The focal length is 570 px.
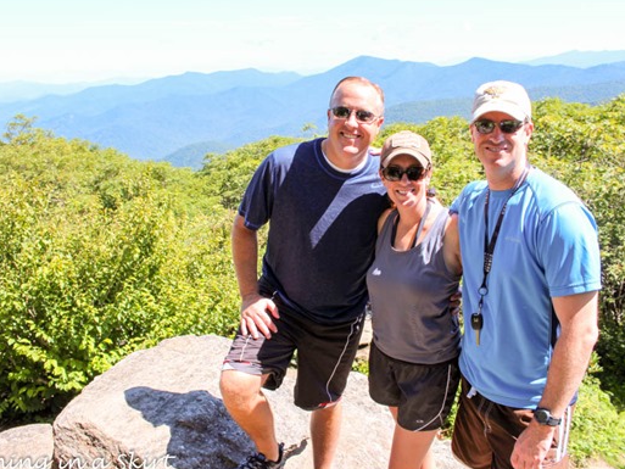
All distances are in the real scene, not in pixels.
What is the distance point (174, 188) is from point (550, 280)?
1680 inches

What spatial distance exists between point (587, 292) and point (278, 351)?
2.05 metres

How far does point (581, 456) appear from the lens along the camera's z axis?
7633mm

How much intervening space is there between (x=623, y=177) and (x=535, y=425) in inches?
424

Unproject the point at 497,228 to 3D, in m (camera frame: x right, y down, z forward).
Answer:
(0.92, -0.03, 2.82)

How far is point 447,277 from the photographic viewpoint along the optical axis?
3225 millimetres

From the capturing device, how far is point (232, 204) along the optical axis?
132 ft

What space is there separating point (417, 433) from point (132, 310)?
19.1 ft

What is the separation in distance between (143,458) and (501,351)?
278 cm

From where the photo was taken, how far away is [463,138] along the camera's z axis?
28.8 meters

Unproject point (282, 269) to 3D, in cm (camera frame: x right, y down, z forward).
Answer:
(-21, 24, 385)

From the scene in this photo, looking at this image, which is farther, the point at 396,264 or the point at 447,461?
the point at 447,461

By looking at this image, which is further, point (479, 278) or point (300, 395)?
point (300, 395)

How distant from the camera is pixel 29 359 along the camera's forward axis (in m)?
8.17

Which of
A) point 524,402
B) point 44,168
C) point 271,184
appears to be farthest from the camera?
point 44,168

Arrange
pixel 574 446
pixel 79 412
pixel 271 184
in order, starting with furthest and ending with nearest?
1. pixel 574 446
2. pixel 79 412
3. pixel 271 184

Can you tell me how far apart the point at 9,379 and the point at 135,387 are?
4.42m

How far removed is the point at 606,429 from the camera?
8362 mm

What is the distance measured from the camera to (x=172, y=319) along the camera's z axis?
350 inches

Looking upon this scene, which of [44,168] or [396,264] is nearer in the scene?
[396,264]

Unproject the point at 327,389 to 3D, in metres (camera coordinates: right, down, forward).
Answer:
(0.11, 1.11, 4.10)

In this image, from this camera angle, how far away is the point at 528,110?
2.82 meters

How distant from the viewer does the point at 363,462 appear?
15.8 ft
